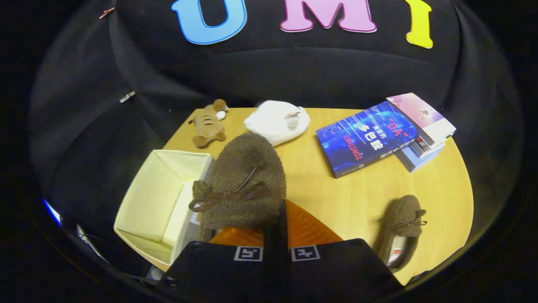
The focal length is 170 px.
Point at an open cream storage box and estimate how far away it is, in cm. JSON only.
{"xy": [159, 199], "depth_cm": 32.9}
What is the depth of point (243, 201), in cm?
11.3
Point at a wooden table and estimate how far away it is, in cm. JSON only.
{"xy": [346, 188], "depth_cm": 37.1}
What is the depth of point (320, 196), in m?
0.37
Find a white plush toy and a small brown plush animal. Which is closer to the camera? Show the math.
White plush toy: at (278, 121), depth ~ 46.3 cm
Small brown plush animal: at (208, 126), depth ~ 57.7 cm
Depths: 46.3 < 57.7
Answer: white plush toy
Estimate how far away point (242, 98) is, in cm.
75.4
